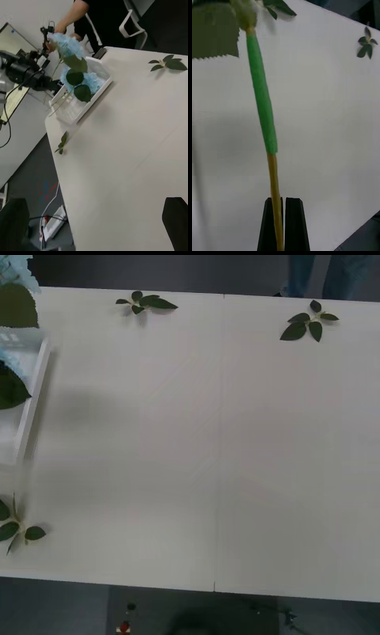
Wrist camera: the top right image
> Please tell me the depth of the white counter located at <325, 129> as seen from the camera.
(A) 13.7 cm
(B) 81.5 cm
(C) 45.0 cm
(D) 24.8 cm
(C) 45.0 cm
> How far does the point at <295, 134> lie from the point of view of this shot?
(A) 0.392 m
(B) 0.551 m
(A) 0.392 m
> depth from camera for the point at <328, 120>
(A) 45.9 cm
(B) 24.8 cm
(A) 45.9 cm
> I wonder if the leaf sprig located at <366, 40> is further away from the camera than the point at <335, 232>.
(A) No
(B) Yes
(B) Yes
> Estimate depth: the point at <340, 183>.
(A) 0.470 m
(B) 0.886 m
(A) 0.470 m
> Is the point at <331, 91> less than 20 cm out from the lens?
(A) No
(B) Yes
(A) No
